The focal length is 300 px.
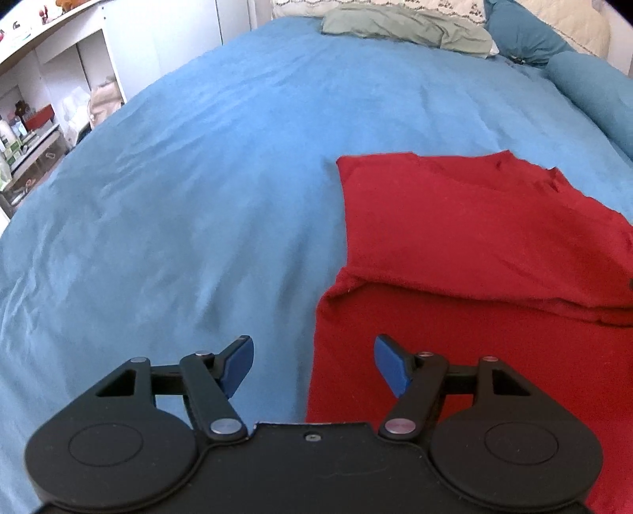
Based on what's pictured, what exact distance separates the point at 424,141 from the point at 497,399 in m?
0.314

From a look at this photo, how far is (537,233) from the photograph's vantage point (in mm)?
216

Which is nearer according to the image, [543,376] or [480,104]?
[543,376]

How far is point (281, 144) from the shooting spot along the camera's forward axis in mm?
293

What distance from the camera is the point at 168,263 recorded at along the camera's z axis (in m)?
0.205

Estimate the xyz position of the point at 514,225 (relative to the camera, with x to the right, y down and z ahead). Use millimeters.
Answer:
(182, -45, 221)

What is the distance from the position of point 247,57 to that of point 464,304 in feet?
2.247

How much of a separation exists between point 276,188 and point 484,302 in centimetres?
19.2

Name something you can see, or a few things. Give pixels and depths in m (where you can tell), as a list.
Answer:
- green cloth (403,28)
- red garment (474,237): 0.212 m

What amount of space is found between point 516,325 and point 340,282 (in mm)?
132

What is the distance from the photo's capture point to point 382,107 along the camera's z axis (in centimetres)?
35.3

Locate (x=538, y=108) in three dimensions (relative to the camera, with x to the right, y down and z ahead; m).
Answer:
(0.493, -0.366, 0.426)

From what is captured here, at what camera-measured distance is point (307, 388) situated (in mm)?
157

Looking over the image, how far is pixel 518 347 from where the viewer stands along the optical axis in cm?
16.2

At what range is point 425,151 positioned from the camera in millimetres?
290

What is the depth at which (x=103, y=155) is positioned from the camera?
30.7cm

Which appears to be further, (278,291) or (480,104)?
(480,104)

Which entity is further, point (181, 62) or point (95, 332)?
point (181, 62)
